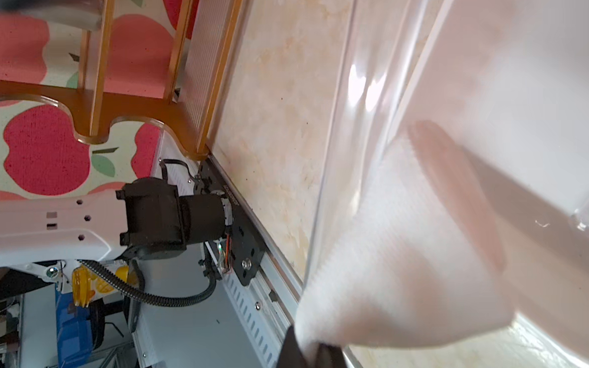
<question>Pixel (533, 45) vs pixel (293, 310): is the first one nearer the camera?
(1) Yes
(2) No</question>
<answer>(1) Yes</answer>
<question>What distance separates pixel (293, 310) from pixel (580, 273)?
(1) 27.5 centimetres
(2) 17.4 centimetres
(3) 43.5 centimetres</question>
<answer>(1) 27.5 centimetres</answer>
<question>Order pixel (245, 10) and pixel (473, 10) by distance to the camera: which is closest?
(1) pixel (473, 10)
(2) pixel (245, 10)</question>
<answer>(1) pixel (473, 10)</answer>
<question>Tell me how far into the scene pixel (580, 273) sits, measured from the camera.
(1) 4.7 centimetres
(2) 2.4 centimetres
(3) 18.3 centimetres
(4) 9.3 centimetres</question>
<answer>(3) 18.3 centimetres</answer>
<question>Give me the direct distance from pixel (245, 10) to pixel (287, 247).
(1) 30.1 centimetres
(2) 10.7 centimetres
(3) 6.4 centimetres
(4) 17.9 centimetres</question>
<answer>(1) 30.1 centimetres</answer>
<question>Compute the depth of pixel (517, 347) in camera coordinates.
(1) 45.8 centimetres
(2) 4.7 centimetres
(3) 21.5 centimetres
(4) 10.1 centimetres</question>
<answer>(3) 21.5 centimetres</answer>
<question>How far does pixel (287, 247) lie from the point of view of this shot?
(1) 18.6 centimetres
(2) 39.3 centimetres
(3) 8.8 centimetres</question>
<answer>(2) 39.3 centimetres</answer>
